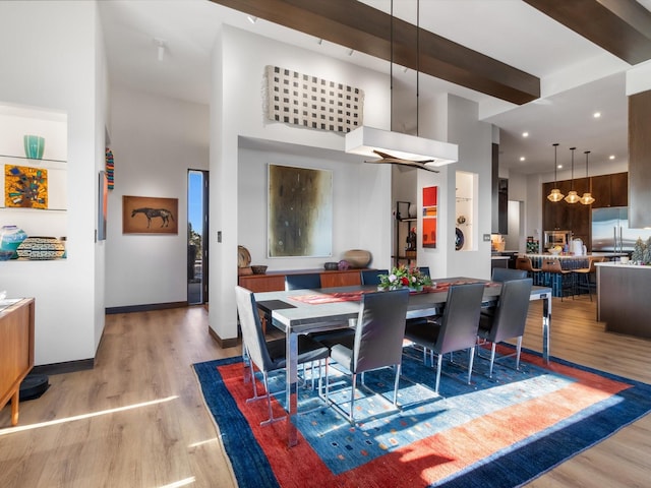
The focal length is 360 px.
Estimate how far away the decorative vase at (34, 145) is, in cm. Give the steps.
Endpoints: (34, 135), (34, 159)
True size ≈ 22.8 cm
Apparent size = 159 - 135 = 24 px
Distance = focal length × true size / apparent size = 360 × 22.8 / 24 = 342.0 cm
